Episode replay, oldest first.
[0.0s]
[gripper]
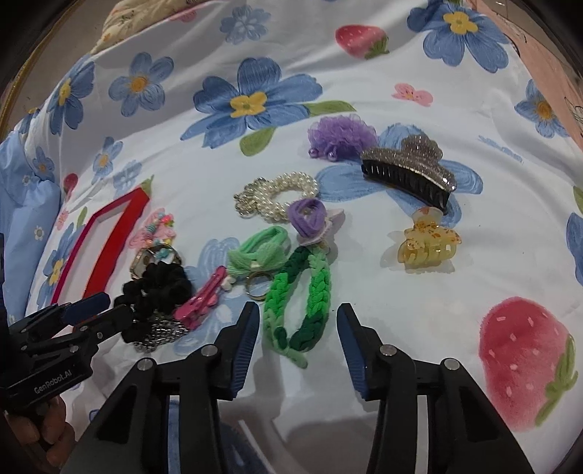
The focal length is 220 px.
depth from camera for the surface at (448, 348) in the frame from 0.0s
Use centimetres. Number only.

10.2

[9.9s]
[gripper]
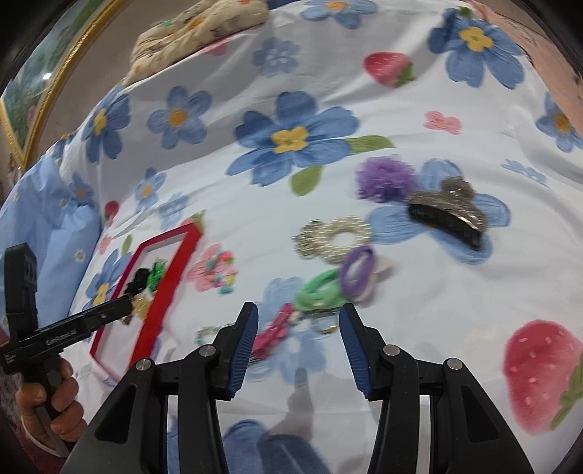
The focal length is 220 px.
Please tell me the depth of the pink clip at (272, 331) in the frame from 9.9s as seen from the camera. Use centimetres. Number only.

19.4

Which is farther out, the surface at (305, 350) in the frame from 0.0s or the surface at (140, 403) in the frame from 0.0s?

surface at (305, 350) in the frame from 0.0s

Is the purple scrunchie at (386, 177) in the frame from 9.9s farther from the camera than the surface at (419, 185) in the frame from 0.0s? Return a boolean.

true

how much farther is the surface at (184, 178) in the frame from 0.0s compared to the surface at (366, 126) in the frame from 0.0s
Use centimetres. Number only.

7.3

